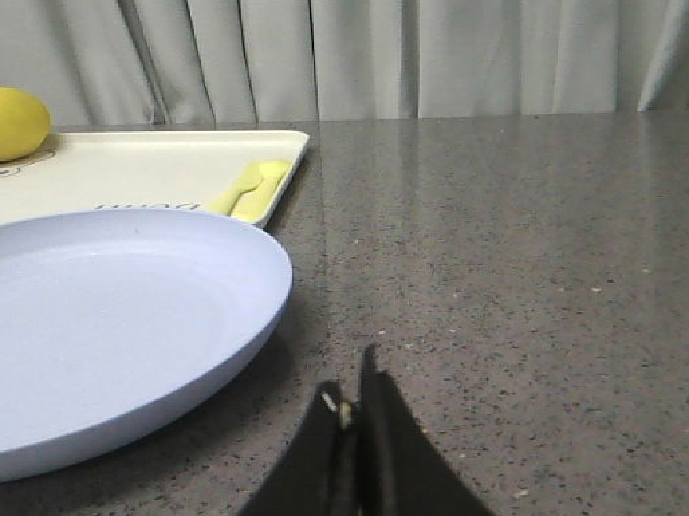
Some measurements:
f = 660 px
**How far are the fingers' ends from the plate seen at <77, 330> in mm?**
257 mm

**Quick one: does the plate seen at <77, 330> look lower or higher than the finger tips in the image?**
higher

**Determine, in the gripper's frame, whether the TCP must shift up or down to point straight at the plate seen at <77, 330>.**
down

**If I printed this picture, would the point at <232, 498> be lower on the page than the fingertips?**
yes

